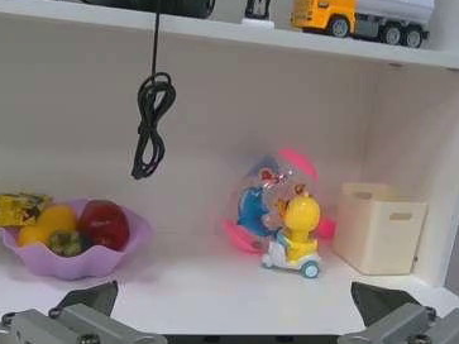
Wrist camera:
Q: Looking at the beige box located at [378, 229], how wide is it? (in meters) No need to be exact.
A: About 0.13 meters
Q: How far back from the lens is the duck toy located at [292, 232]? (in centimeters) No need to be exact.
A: About 73 centimeters
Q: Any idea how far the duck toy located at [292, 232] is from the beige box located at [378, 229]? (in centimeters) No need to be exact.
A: About 13 centimeters
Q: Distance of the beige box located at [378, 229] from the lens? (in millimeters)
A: About 744 millimeters
